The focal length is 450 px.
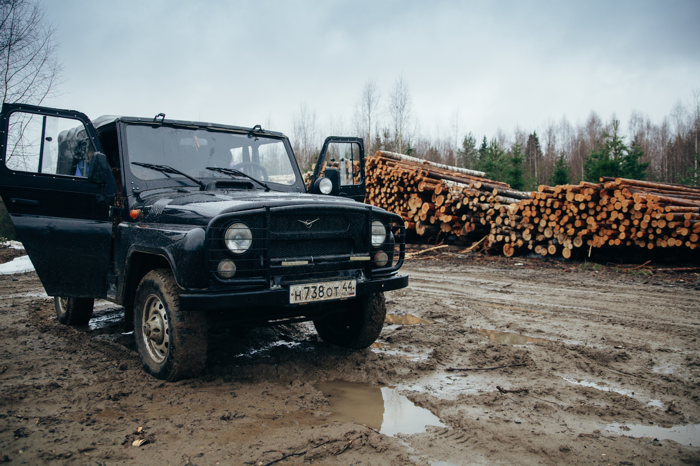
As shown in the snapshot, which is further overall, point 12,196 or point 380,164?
point 380,164

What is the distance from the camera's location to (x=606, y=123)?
4874cm

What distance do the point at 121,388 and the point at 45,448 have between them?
2.66ft

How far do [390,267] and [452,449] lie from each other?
62.8 inches

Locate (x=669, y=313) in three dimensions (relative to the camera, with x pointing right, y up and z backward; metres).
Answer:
(3.91, -0.99, -5.55)

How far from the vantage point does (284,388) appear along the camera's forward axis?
3.26 metres

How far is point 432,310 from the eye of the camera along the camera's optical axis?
19.4ft

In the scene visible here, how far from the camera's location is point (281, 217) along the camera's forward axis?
10.4 feet

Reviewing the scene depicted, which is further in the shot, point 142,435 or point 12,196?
point 12,196

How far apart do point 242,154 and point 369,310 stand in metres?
1.97

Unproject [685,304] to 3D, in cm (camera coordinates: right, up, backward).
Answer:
(449, -95, -607)

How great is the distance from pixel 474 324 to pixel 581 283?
11.8 ft

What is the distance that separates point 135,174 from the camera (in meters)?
3.87

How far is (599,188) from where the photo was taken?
31.2ft

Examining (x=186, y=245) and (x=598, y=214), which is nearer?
(x=186, y=245)

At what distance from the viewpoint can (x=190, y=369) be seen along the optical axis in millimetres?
3116

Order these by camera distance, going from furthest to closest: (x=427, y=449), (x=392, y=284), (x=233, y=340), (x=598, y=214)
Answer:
(x=598, y=214), (x=233, y=340), (x=392, y=284), (x=427, y=449)

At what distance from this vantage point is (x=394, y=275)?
12.4ft

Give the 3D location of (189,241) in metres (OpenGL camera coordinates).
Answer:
(-1.01, -0.05, -2.85)

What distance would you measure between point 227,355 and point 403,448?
2076 mm

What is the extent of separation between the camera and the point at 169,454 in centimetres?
232

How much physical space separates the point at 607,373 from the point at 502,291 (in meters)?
3.64

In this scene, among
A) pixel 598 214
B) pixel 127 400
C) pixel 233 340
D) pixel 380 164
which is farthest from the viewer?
pixel 380 164
